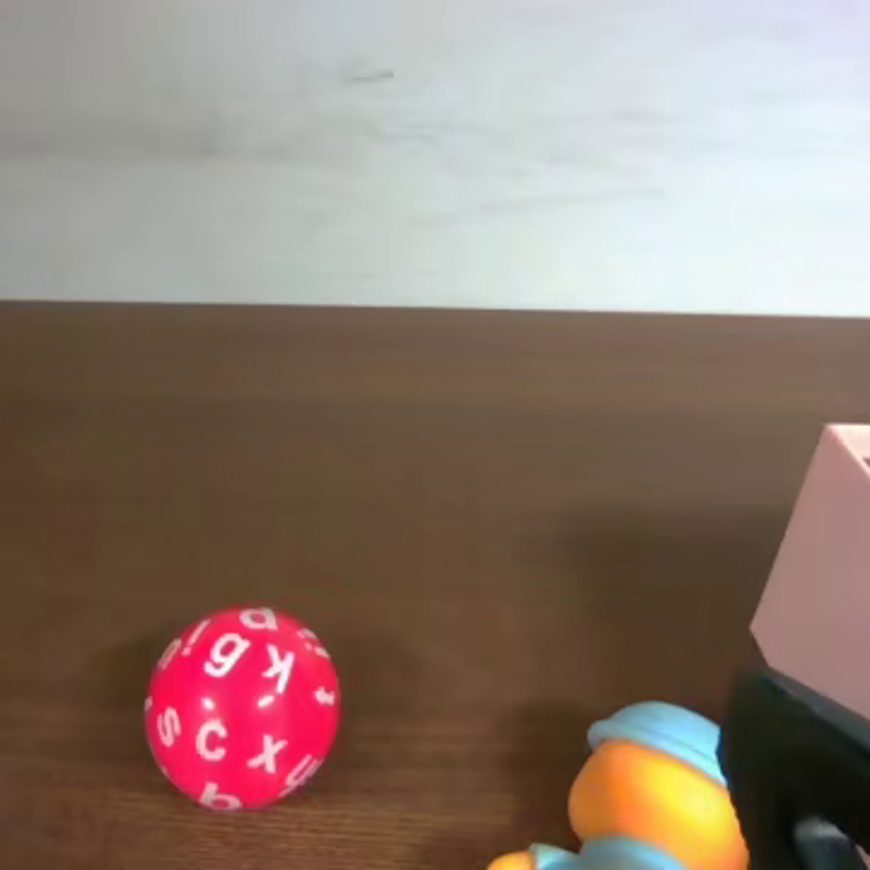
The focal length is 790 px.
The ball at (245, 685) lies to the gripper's left.
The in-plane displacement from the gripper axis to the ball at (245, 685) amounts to 0.034 m left and 0.101 m down.
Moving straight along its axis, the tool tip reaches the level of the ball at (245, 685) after 0.111 m.
